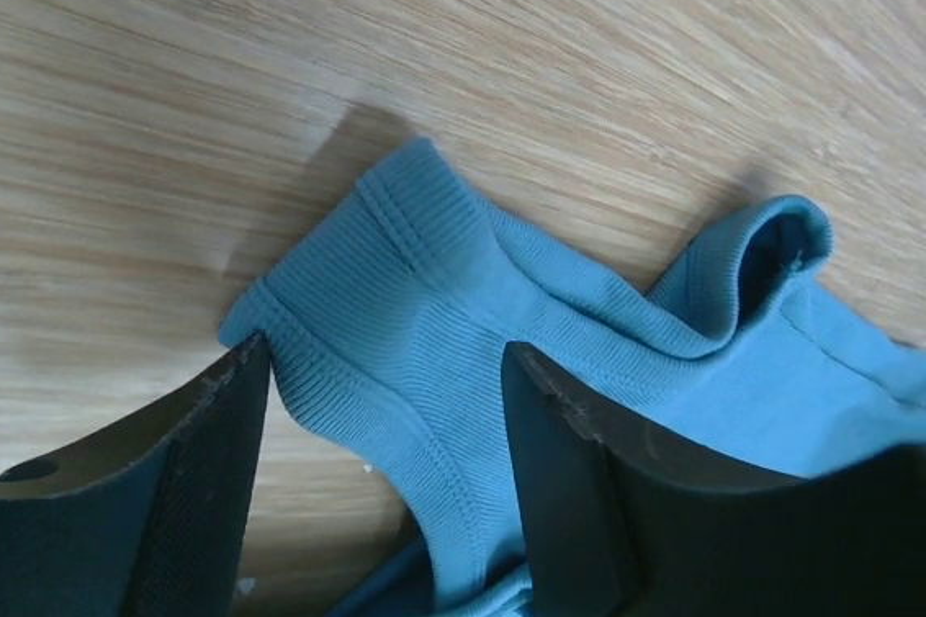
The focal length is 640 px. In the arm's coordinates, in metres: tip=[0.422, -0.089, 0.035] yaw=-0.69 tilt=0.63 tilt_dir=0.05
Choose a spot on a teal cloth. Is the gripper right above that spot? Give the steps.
Teal cloth: at (390, 313)
Where the gripper would land: (382, 337)
Gap right in the picture ≈ 0.003 m
Gap up in the picture ≈ 0.006 m
Picture right, in the arm's axes = (cos(yaw), sin(yaw)) = (cos(-0.69), sin(-0.69)) = (0.771, -0.637)
Picture up, in the arm's axes = (-sin(yaw), cos(yaw)) = (0.637, 0.771)
Move = gap right × picture right + gap up × picture up = 0.003 × (0.771, -0.637) + 0.006 × (0.637, 0.771) = (0.006, 0.003) m
Target = tip + move = (0.422, -0.089) + (0.006, 0.003) = (0.428, -0.086) m
Length of the move = √(0.006² + 0.003²) = 0.007 m
Lined up (within 0.02 m)? 0.007 < 0.02, so yes
